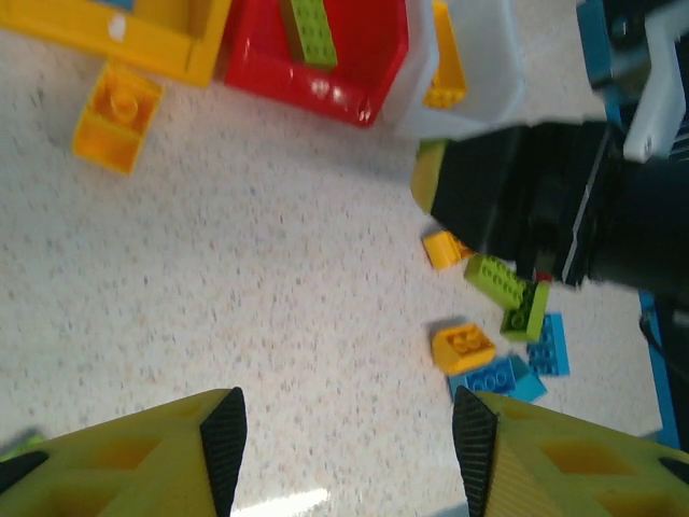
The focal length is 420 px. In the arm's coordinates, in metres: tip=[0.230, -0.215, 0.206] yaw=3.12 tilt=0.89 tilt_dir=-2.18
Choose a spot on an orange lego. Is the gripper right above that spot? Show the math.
Orange lego: pixel (448, 71)
Where the gripper would land: (167, 376)
Gap right in the image ≈ 0.226 m
Gap up in the image ≈ 0.287 m
Image right, in the arm's axes = (cos(yaw), sin(yaw)) = (cos(3.12), sin(3.12)) = (-1.000, 0.022)
Image up, in the arm's axes = (-sin(yaw), cos(yaw)) = (-0.022, -1.000)
Move = gap right × image right + gap up × image up = 0.226 × (-1.000, 0.022) + 0.287 × (-0.022, -1.000) = (-0.232, -0.282) m
New position = tip + move = (0.230, -0.215) + (-0.232, -0.282) = (-0.002, -0.497) m
Length of the move = √((-0.232)² + (-0.282)²) = 0.365 m
Lined up (within 0.02 m)? 0.365 ≥ 0.02, so no
